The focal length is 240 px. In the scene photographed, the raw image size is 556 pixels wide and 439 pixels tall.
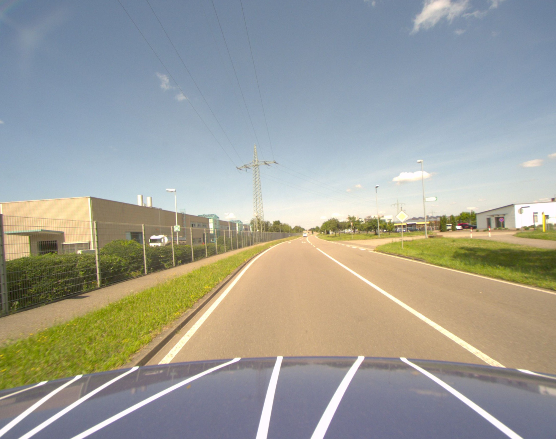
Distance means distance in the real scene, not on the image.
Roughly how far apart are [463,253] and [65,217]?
52.4m

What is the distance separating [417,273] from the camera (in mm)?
8821

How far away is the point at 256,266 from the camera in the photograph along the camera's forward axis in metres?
12.6

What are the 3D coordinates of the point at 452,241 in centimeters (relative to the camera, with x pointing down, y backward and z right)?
(175, -1825, 1342)

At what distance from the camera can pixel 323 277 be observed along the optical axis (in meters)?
8.73

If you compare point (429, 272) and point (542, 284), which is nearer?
point (542, 284)

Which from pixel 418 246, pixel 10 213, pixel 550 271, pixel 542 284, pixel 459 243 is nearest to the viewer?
pixel 542 284

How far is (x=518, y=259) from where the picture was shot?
34.3ft

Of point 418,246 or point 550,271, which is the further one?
point 418,246

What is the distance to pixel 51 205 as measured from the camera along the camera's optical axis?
1578 inches

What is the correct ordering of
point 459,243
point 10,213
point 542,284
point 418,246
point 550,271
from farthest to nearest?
point 10,213, point 418,246, point 459,243, point 550,271, point 542,284

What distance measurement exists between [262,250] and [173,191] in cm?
1187

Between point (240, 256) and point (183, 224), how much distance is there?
198ft

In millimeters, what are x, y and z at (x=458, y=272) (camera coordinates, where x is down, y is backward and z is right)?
(1955, -8606, 6612)

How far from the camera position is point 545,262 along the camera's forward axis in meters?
9.29

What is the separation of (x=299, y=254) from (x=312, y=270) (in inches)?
318

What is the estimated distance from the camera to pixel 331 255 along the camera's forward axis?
17082 millimetres

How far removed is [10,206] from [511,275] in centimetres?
6163

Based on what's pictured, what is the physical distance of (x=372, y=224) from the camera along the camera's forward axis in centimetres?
5252

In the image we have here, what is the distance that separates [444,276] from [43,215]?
5472cm

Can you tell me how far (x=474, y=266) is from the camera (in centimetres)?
892

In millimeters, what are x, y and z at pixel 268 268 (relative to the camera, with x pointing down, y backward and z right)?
(2416, -11588, -482)

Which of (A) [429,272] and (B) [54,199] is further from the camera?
(B) [54,199]
